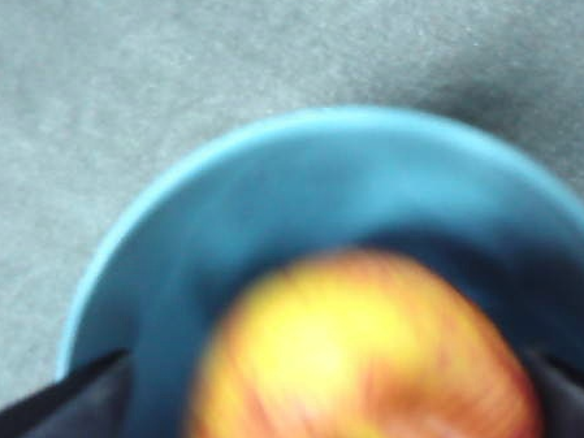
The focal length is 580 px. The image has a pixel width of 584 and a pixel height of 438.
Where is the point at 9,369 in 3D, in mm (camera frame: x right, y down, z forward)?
(-86, 46, 185)

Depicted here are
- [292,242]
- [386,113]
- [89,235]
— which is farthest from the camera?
[89,235]

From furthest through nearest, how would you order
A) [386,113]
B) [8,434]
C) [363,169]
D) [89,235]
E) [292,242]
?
[89,235] → [292,242] → [363,169] → [386,113] → [8,434]

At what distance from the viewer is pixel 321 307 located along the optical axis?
110 mm

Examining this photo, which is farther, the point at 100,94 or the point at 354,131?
the point at 100,94

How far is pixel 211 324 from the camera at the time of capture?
0.16 meters

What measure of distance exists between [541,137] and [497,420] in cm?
9.3

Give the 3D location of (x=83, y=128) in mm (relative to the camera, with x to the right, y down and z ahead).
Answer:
(-62, -27, 184)

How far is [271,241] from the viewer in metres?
0.16

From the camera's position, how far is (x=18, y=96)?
0.19 metres

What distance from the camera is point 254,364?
0.11m

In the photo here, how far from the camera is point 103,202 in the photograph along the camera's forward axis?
0.18m

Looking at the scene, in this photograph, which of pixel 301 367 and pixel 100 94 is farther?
pixel 100 94

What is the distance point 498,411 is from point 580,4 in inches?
4.78

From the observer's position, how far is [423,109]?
17.0cm

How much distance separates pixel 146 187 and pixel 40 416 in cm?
9.4

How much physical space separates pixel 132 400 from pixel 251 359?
0.150ft

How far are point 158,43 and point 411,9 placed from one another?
2.96 inches

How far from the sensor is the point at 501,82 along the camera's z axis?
0.17m

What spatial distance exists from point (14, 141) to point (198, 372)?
0.340 feet

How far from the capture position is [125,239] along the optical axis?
0.12 m

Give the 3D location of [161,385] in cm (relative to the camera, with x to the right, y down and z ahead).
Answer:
(-3.3, 4.2, 14.8)

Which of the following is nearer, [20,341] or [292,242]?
[292,242]
